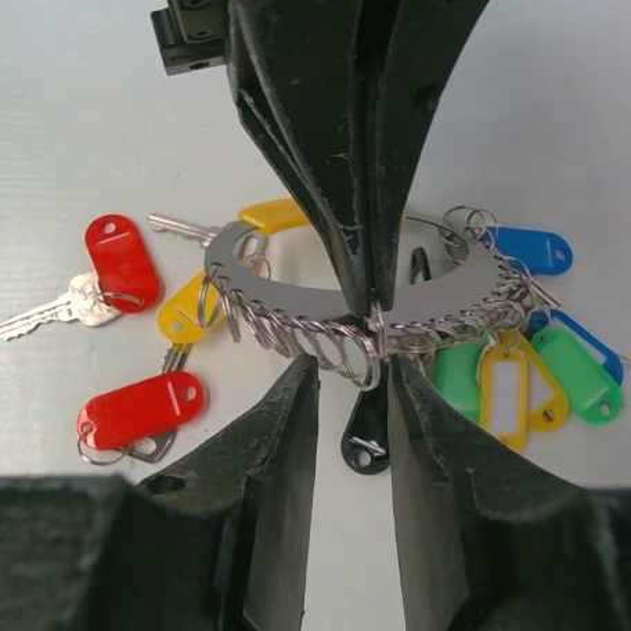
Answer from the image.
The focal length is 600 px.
Question: Camera-to-red-tagged key at pixel (115,244) range (cm)?
Answer: 25.7

Question: How far left or right of the fingertips is the blue tag at pixel (543,251) (cm)?
Answer: 8.9 to the right

Question: Sideways move to line up with the silver key at pixel (79,305), please. Give it in cm.
Answer: 11.5 to the left

Question: Tell me the distance from the camera to the blue tag at pixel (543,251). Give it in cm.
Answer: 28.0

Question: Forward gap along the gripper's pointing direction between gripper tips and the silver key at pixel (79,305) (cm)?
Answer: 7.4

